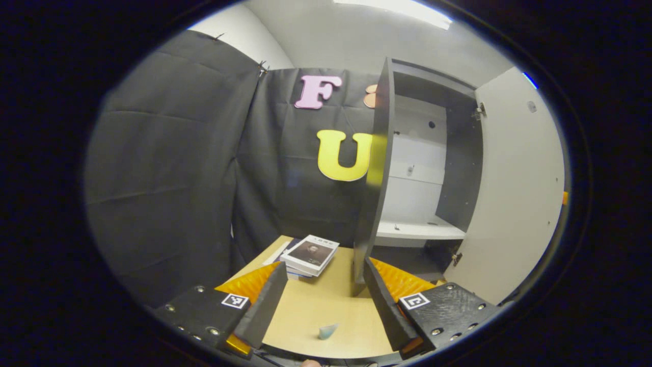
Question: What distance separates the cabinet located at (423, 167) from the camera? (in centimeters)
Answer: About 67.2 cm from the camera.

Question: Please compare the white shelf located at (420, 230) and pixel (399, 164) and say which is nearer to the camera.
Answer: The white shelf located at (420, 230), I think.

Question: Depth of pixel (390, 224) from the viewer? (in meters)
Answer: Maybe 0.516 m.

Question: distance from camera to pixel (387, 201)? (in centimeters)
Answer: 72.0 cm or so.

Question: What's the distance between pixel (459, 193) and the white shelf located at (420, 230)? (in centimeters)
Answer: Around 26.6 cm.

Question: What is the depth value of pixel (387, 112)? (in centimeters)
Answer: Around 40.8 cm.

